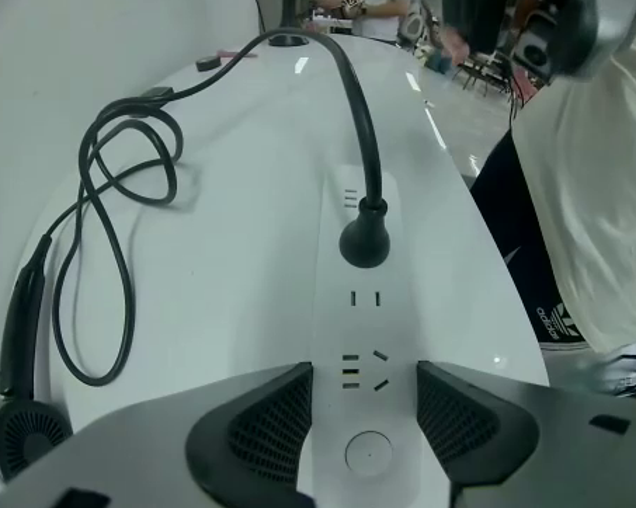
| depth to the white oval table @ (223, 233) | 0.164m |
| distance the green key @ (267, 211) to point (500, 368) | not in this picture |
